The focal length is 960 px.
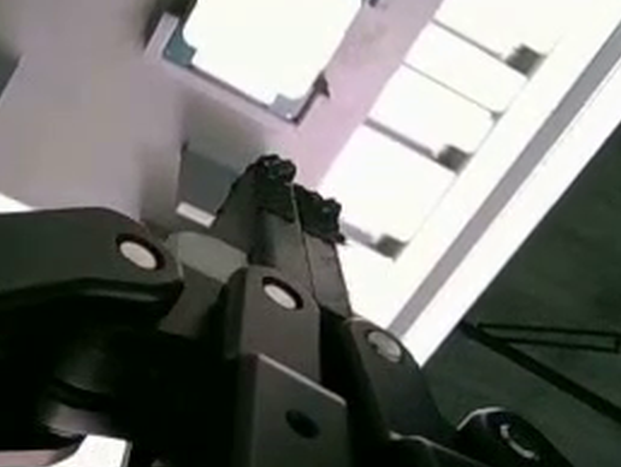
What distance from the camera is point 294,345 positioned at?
0.365 feet

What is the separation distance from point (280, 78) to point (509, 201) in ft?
0.333

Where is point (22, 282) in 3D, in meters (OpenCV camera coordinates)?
(-0.030, 0.005, 0.096)

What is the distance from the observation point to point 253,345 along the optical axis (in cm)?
10.5

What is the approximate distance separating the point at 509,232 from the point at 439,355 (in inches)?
42.05

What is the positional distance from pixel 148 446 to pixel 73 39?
218 millimetres

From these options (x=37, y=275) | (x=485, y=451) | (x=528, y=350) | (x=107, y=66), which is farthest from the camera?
(x=528, y=350)

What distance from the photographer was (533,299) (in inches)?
54.89

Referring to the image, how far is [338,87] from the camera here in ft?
1.035

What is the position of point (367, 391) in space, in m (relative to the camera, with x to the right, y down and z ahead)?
(0.007, 0.019, 0.115)

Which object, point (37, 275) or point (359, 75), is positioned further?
point (359, 75)

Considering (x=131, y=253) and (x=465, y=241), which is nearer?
(x=131, y=253)

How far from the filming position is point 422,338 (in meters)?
0.375

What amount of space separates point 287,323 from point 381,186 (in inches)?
9.07

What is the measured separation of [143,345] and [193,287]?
0.054 ft

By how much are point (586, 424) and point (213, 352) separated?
148.5cm

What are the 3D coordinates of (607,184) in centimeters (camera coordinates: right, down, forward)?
(38.7, -6.3, 131.1)

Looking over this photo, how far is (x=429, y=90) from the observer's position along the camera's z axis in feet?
1.071

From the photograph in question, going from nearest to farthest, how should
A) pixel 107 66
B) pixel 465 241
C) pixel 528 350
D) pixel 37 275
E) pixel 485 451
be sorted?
pixel 37 275 < pixel 485 451 < pixel 107 66 < pixel 465 241 < pixel 528 350

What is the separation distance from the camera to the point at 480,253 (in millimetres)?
359

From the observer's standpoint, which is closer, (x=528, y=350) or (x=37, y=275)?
(x=37, y=275)

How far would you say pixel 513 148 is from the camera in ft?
1.112

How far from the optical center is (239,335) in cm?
10.6
